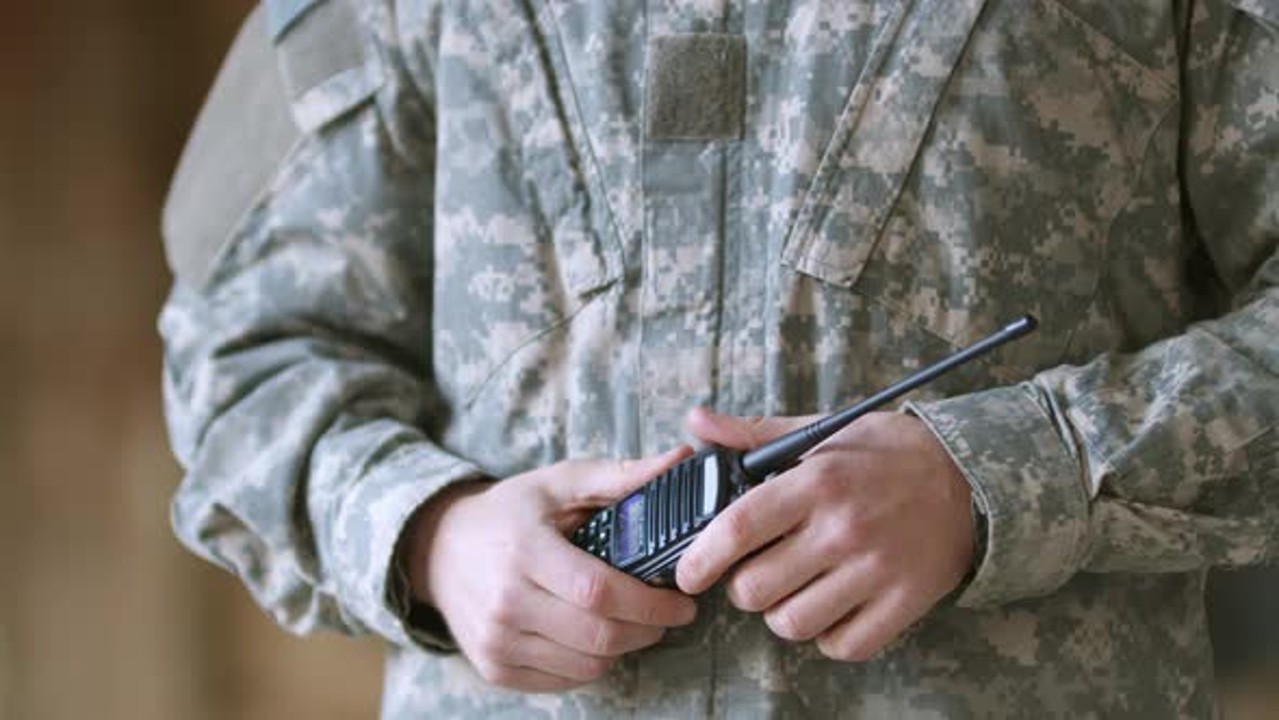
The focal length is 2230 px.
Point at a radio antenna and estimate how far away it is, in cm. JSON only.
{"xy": [844, 417], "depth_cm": 88.9}
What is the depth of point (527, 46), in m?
1.030
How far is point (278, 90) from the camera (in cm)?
111.8
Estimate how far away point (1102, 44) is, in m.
0.987
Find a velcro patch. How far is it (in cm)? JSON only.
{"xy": [228, 155], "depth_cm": 113.7}
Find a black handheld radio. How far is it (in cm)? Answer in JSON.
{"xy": [727, 476], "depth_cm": 91.4}
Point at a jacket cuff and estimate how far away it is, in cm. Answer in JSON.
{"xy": [1015, 491], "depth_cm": 91.5}
